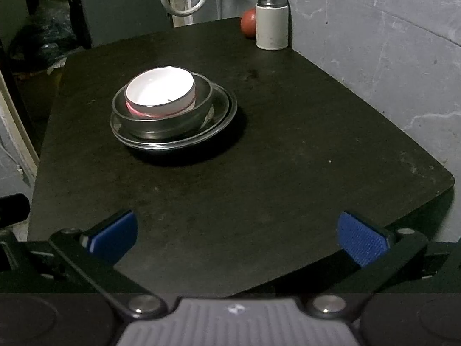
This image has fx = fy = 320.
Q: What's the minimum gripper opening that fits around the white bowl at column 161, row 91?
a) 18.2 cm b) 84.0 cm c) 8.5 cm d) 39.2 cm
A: c
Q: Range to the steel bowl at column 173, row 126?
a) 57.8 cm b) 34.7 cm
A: b
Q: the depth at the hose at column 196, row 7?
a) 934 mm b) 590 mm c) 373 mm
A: a
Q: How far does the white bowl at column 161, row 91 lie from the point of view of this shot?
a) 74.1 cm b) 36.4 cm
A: b
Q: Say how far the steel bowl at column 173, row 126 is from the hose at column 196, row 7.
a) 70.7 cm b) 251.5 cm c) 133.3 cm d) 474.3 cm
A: a
